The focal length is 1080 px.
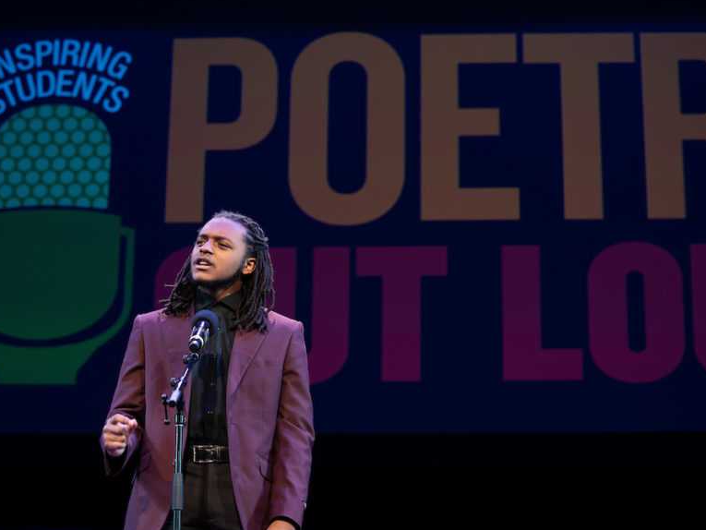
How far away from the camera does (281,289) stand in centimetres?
423

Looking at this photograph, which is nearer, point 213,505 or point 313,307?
point 213,505

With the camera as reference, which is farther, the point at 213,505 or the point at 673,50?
the point at 673,50

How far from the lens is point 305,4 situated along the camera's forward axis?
446cm

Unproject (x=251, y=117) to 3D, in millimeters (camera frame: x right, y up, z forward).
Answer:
(-413, 599, 4363)

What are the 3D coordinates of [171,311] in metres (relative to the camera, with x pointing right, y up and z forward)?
(-0.45, -0.12, 2.68)

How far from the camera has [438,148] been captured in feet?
14.1

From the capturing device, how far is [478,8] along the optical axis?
14.5 ft

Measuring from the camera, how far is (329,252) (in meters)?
4.26

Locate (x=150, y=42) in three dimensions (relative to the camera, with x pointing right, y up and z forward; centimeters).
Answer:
(-84, 92, 443)

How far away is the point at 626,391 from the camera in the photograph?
408 centimetres

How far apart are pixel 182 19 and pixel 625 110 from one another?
185 centimetres

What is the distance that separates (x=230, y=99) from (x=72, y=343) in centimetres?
117

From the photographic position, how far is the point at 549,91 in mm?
4346

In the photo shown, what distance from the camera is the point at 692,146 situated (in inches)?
168

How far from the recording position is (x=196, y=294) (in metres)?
2.72

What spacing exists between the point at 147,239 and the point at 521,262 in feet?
4.86

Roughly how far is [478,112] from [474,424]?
4.08 feet

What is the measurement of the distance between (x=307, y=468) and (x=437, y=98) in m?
2.16

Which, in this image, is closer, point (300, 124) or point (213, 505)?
point (213, 505)

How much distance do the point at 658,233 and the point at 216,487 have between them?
92.9 inches
